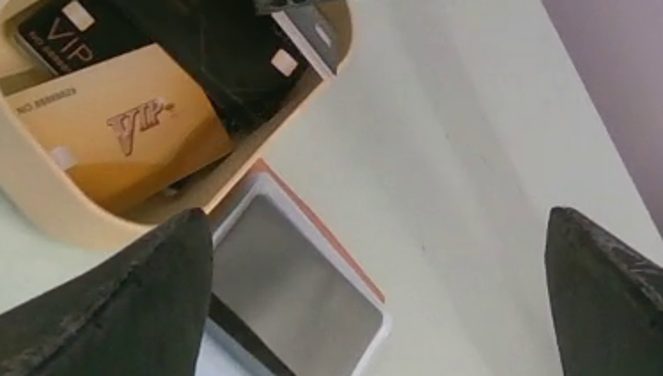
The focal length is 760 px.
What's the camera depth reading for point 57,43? 11.5 inches
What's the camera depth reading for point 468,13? 21.6 inches
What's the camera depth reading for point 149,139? 12.1 inches
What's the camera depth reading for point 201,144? 12.8 inches
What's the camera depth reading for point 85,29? 11.8 inches
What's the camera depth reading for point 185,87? 12.8 inches
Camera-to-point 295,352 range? 12.8 inches
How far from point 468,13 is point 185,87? 11.4 inches
